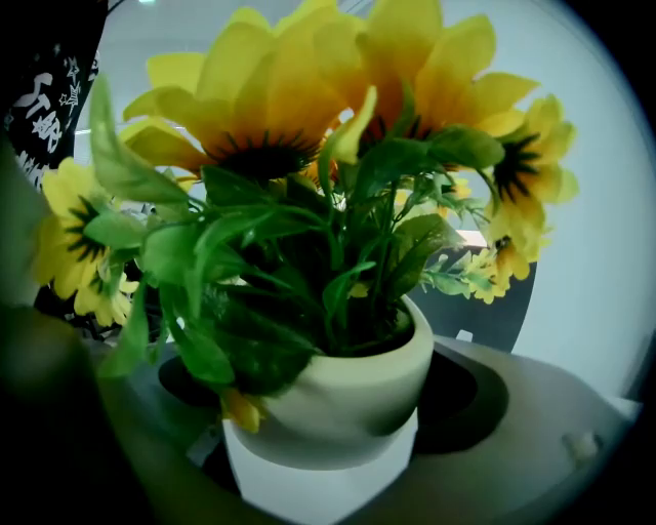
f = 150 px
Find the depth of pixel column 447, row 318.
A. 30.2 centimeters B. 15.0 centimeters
A
